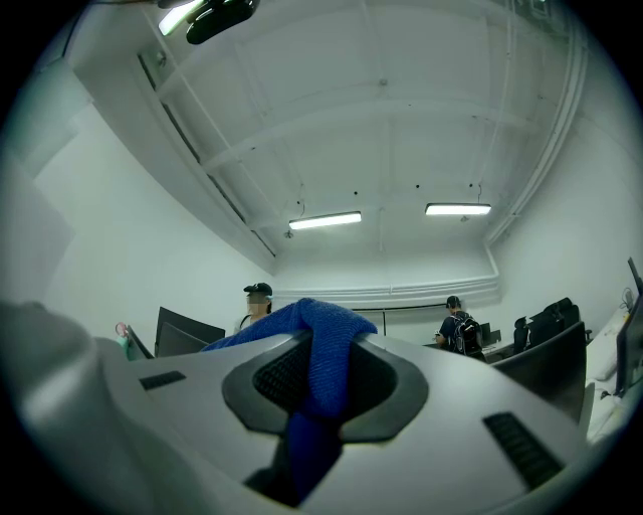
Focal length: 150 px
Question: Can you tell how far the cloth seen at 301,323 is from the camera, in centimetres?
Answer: Around 9.9 cm

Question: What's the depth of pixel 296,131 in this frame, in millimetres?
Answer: Around 1565 mm

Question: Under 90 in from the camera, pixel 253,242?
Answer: No

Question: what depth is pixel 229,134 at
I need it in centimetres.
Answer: Around 162.1 cm

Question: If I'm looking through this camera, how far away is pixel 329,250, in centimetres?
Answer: Around 350.3 cm

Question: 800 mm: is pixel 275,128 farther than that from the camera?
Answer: Yes

